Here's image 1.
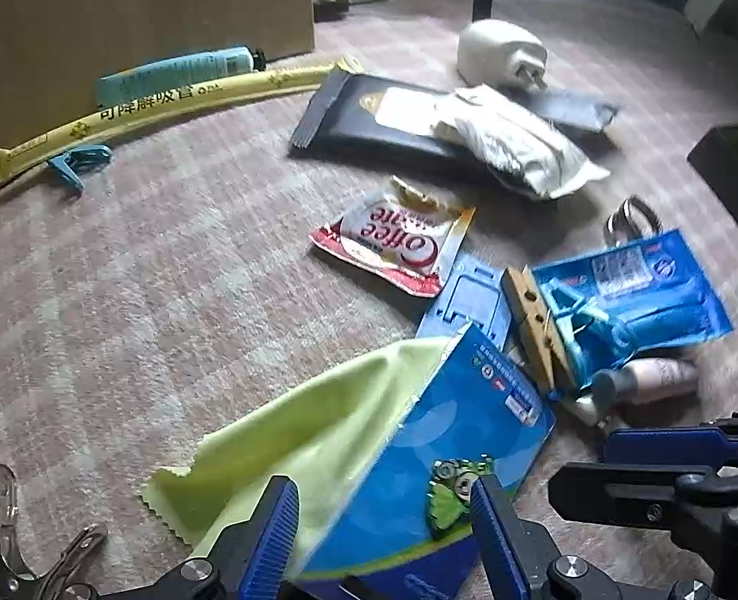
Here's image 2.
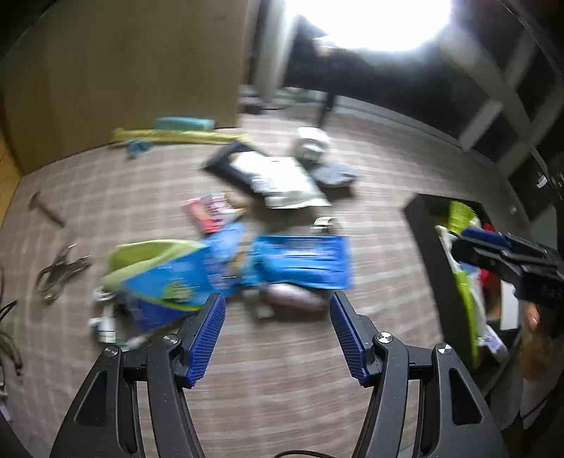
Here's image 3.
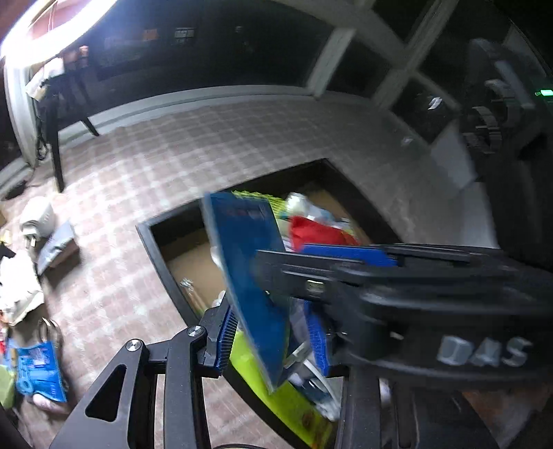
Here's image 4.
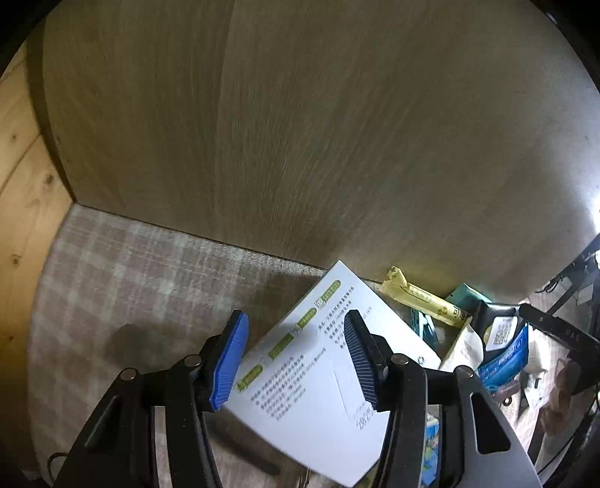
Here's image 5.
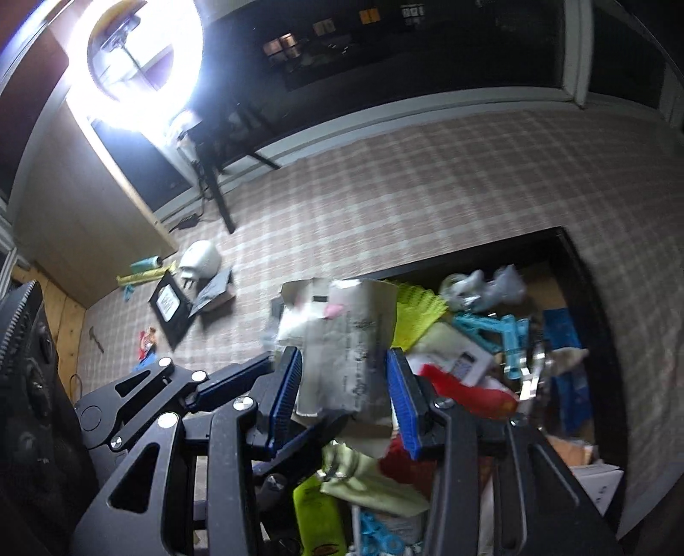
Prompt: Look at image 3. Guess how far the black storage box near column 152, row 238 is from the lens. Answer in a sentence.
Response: In camera coordinates, the black storage box near column 152, row 238 has a depth of 18.7 centimeters.

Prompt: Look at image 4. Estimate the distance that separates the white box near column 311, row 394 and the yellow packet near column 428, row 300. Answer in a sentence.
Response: From the white box near column 311, row 394 to the yellow packet near column 428, row 300 it is 12.3 centimeters.

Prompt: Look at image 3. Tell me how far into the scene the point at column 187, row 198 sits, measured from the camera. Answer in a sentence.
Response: The z-distance from the camera to the point at column 187, row 198 is 27.9 centimeters.

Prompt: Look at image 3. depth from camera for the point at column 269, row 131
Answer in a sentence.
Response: Along the camera's viewing axis, the point at column 269, row 131 is 43.6 centimeters out.

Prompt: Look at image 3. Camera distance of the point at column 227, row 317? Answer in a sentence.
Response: The point at column 227, row 317 has a depth from the camera of 9.2 centimeters.

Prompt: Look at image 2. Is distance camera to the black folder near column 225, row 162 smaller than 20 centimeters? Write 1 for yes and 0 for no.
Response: 0

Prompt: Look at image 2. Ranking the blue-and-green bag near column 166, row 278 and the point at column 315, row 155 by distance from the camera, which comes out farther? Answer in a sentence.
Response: Given the blue-and-green bag near column 166, row 278 and the point at column 315, row 155, the farther one from the lens is the point at column 315, row 155.

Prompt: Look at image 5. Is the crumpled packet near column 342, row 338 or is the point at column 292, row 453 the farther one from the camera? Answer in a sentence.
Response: Given the crumpled packet near column 342, row 338 and the point at column 292, row 453, the farther one from the lens is the crumpled packet near column 342, row 338.

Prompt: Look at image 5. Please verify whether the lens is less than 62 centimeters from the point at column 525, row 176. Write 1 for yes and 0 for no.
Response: 1

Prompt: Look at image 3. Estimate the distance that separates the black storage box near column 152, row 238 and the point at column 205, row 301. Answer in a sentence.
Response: The straight-line distance between the black storage box near column 152, row 238 and the point at column 205, row 301 is 8.7 centimeters.

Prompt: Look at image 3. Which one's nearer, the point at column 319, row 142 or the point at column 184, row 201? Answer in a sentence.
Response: Looking at the point at column 319, row 142 and the point at column 184, row 201, what sits nearer the lens is the point at column 184, row 201.

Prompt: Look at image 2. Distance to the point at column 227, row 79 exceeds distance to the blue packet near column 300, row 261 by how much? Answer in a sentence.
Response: The point at column 227, row 79 is more remote from the camera than the blue packet near column 300, row 261 by 4.6 centimeters.

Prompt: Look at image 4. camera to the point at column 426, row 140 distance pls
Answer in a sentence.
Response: Looking through the camera, the point at column 426, row 140 is about 8.6 centimeters away.

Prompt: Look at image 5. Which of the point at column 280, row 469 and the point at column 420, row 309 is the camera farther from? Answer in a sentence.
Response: Comparing the point at column 420, row 309 and the point at column 280, row 469, the more distant object is the point at column 420, row 309.

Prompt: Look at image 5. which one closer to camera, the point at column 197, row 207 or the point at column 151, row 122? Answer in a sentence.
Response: Depth-wise, of the point at column 197, row 207 and the point at column 151, row 122, the nearer is the point at column 151, row 122.

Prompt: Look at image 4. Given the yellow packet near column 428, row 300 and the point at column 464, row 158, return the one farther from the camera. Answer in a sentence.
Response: Of the yellow packet near column 428, row 300 and the point at column 464, row 158, the camera is farther from the yellow packet near column 428, row 300.

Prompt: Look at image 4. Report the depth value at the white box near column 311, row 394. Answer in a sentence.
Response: Along the camera's viewing axis, the white box near column 311, row 394 is 10.6 centimeters out.

